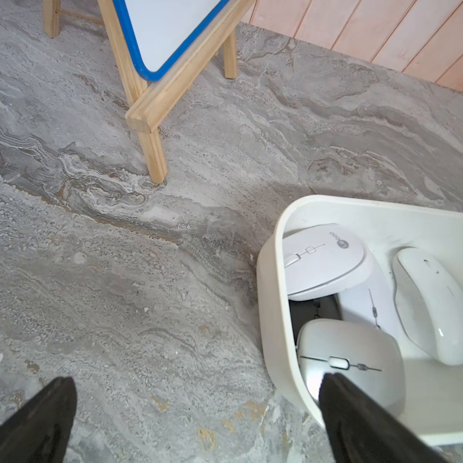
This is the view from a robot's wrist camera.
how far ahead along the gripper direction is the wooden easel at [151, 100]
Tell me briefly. 14.6cm or so.
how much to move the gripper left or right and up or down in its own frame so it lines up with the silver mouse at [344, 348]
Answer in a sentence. Move 10.3cm to the right and 5.9cm down.
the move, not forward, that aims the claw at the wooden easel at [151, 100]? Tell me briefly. About 3.3cm to the left and 8.5cm up.
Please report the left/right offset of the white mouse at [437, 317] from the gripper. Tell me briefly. 21.9cm to the right or so.
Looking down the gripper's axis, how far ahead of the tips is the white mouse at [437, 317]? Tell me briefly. Close to 11.8cm.
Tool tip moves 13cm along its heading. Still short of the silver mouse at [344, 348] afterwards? no
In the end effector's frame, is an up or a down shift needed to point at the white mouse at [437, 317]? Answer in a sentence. The gripper should go down.
